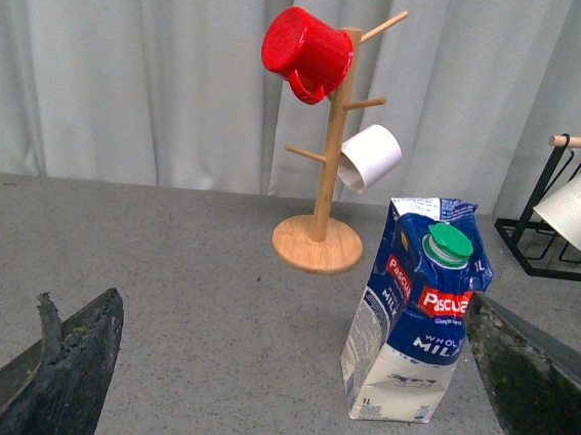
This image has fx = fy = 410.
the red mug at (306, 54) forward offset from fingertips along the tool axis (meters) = 0.353
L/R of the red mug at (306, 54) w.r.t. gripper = right
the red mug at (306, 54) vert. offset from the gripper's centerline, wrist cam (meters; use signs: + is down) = -0.016
